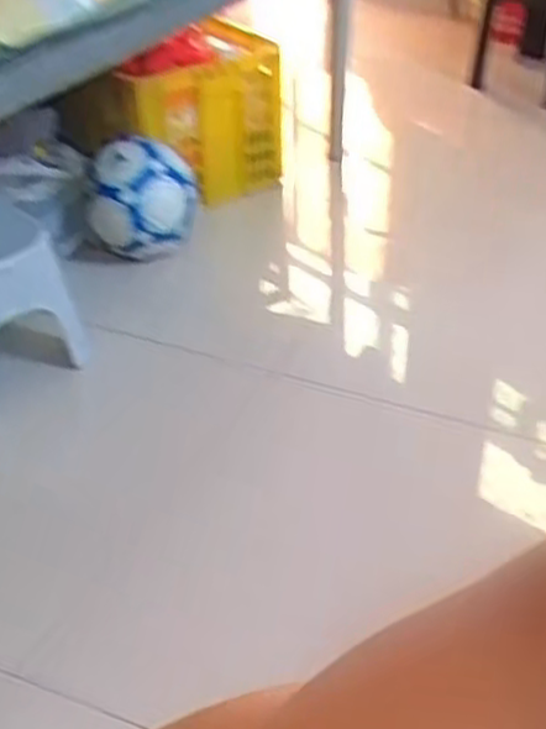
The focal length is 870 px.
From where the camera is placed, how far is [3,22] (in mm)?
1047

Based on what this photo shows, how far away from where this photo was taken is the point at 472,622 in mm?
277

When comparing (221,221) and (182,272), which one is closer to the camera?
(182,272)

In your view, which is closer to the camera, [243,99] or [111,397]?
[111,397]

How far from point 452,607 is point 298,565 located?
131.3 centimetres

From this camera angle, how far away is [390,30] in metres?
2.272

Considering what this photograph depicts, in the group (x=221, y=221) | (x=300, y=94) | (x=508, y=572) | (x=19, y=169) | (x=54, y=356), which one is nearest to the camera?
(x=508, y=572)

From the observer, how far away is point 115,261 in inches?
60.92

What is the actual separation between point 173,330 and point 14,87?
0.646m

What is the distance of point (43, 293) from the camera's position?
1.261 meters

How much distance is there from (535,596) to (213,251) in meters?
1.649

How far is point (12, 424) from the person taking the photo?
51.91 inches

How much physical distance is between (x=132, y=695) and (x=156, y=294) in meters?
0.696

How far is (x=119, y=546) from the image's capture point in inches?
58.00

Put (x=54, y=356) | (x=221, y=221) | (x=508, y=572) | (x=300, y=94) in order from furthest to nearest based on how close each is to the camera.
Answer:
(x=300, y=94), (x=221, y=221), (x=54, y=356), (x=508, y=572)

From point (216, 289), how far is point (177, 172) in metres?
0.270

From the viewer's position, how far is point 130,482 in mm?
1463

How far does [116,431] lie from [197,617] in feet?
1.211

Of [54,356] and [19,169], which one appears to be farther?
[19,169]

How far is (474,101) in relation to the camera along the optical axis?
83.24 inches

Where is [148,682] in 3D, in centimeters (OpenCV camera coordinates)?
(-21.9, 55.7, 148.6)

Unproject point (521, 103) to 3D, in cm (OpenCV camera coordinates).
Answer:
(60.8, -62.6, 217.9)

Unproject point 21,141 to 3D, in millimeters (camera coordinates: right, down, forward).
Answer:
(-405, -355, 1532)
